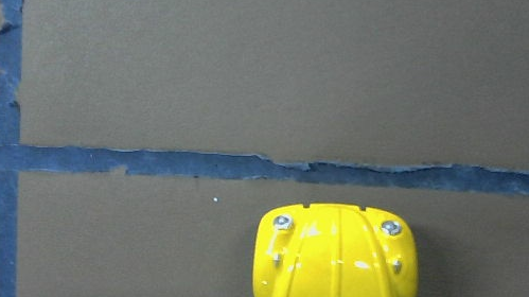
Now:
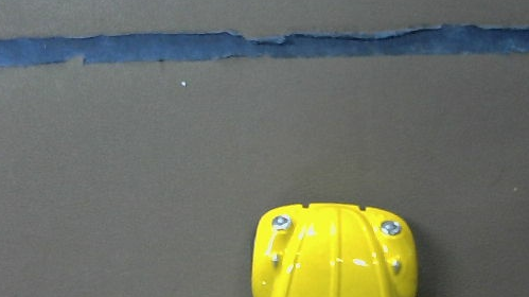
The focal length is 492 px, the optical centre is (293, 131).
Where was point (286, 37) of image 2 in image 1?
[310, 165]
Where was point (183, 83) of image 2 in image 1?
[215, 198]
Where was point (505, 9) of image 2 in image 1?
[510, 154]
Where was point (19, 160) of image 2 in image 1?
[63, 256]
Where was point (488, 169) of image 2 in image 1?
out of view
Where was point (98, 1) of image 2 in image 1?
[142, 119]
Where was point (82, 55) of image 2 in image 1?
[124, 167]
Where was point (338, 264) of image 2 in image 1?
moved
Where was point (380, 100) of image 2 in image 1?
hidden
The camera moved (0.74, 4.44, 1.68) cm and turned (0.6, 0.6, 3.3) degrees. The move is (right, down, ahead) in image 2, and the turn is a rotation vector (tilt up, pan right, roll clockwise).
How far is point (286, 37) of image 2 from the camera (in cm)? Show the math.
Same point in image 1: (310, 165)
Lens distortion: small
Corrected for the turn = (310, 165) rotated by (-0.6, -0.6, -3.3) degrees = (307, 169)
Parallax in y = 169 - 37 = 132 px
Pixels from centre = 169 - 131 = 38 px
Depth = (focal length * move down - pixels from centre * move ahead) / parallax = (492 * 4.44 - 38 * 1.68) / 132 = (2184.48 - 63.84) / 132 = 2120.64 / 132 = 16.1 cm
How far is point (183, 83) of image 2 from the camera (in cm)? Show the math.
Same point in image 1: (215, 198)
Lens distortion: small
Corrected for the turn = (215, 198) rotated by (-0.6, -0.6, -3.3) degrees = (214, 208)
Parallax in y = 208 - 83 = 125 px
Pixels from centre = 208 - 131 = 77 px
Depth = (focal length * move down - pixels from centre * move ahead) / parallax = (492 * 4.44 - 77 * 1.68) / 125 = (2184.48 - 129.36) / 125 = 2055.12 / 125 = 16.4 cm
